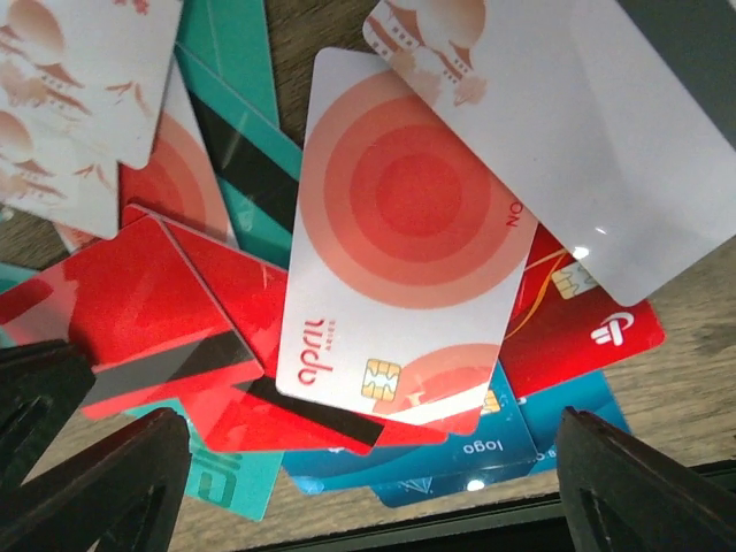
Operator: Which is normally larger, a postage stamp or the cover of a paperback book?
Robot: The paperback book cover
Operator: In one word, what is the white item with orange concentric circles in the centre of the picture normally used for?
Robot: Payment
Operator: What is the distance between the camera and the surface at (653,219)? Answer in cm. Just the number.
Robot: 9.8
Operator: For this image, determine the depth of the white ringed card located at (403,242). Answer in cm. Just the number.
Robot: 10.8
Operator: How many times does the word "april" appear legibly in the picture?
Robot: Once
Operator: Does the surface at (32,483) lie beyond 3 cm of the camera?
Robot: Yes
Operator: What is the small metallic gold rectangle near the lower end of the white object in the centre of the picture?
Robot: A contact chip
